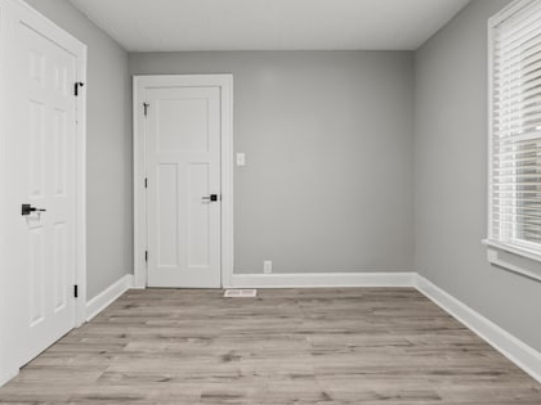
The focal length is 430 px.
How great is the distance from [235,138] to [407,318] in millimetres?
2279

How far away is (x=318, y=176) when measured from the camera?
14.0 ft

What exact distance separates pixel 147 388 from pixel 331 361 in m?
1.06

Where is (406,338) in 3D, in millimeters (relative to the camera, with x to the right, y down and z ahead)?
(931, 933, 2936)

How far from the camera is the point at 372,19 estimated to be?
3.35 meters

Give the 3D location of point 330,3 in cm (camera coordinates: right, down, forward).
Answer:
(43, -144, 302)

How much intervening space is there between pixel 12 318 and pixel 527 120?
311 centimetres

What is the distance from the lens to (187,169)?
4.24m

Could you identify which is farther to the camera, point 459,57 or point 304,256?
point 304,256

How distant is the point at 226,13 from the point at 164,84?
123cm

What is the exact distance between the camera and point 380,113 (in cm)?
423

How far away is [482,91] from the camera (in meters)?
2.88

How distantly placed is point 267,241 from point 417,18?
2.41 m

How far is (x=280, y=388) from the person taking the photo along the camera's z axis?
7.37ft

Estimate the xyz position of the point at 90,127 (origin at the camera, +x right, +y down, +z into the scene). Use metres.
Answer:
(-1.42, -0.59, 3.36)

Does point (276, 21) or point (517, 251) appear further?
point (276, 21)

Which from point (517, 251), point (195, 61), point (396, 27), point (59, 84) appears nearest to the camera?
point (517, 251)

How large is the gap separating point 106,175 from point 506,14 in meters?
3.22

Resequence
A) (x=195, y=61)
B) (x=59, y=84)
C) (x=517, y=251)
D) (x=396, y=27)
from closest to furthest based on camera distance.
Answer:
(x=517, y=251) → (x=59, y=84) → (x=396, y=27) → (x=195, y=61)

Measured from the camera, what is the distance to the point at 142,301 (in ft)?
12.6

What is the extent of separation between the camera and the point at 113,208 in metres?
3.90

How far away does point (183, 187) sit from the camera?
425 cm
